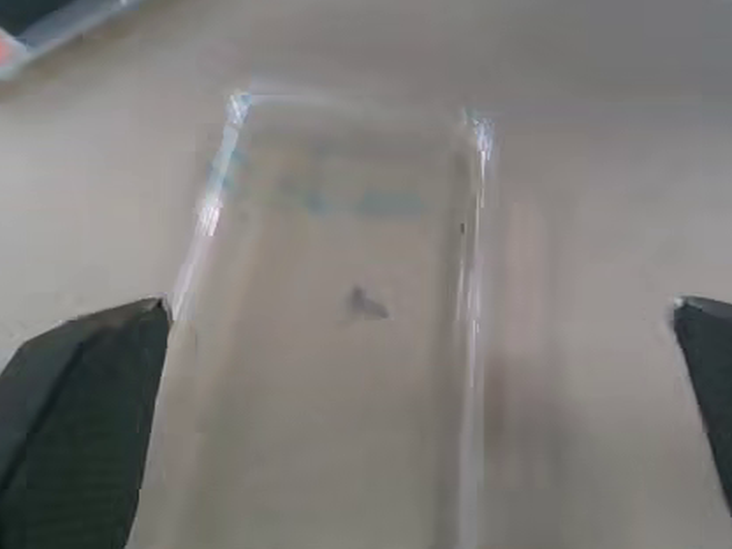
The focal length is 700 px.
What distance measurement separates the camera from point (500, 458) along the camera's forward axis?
4.63 inches

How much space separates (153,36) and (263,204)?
0.062 metres

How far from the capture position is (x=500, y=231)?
14.6cm

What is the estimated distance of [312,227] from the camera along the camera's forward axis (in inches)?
5.67

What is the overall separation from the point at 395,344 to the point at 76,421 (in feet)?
0.230

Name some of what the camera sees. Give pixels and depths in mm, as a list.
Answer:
- case [331, 400]: 122 mm

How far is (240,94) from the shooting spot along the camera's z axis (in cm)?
16.4

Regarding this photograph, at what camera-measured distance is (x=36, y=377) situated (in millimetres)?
68

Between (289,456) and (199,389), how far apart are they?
20 millimetres

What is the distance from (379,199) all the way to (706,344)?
2.94 inches

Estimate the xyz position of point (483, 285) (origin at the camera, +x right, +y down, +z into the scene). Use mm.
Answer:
(23, 2, 138)

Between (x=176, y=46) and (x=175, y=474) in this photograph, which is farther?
(x=176, y=46)

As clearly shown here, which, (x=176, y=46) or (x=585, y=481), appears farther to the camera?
(x=176, y=46)

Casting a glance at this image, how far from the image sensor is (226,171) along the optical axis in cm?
15.0

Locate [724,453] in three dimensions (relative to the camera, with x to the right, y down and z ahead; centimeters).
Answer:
(4.6, 2.3, 8.9)

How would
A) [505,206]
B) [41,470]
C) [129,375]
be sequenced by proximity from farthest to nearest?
[505,206], [129,375], [41,470]

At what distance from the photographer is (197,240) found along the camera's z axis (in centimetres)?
14.0

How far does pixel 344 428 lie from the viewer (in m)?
0.119
